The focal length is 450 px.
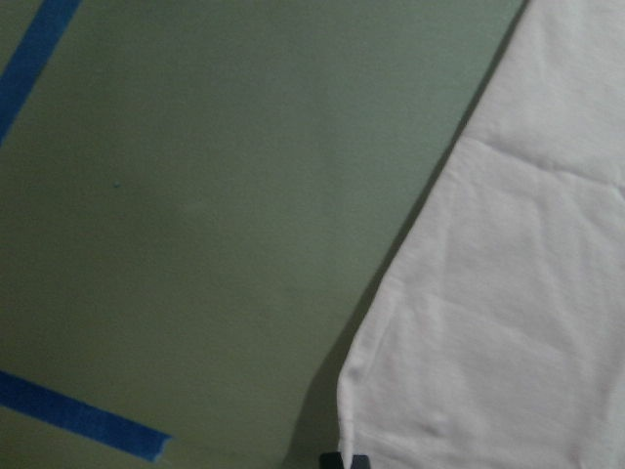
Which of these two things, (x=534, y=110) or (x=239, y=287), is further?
(x=534, y=110)

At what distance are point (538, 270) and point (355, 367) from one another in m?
0.087

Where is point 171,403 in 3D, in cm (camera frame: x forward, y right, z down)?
(16.8, -5.2, 6.1)

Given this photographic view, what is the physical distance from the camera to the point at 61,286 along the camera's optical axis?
0.534 ft

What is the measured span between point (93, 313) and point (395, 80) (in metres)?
0.146

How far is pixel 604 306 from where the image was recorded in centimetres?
19.6

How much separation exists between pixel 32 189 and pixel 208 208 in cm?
6.1

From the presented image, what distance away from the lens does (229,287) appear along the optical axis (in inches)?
6.71

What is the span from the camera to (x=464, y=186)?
0.188 m

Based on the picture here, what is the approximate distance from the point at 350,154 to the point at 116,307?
0.344ft

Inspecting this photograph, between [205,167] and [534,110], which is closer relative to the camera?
[205,167]

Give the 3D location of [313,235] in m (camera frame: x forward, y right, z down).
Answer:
(0.176, 0.000, 0.000)

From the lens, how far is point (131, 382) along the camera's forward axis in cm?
16.6

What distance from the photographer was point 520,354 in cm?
18.8

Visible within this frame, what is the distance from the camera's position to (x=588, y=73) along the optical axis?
195mm

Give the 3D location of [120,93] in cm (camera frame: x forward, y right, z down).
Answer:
(16.6, -7.0, -5.3)

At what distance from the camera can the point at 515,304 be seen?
0.188 meters

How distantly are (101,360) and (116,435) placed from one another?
0.092ft

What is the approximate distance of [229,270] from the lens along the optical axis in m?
0.171

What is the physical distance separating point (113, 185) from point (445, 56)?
141mm

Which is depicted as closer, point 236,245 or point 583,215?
point 236,245
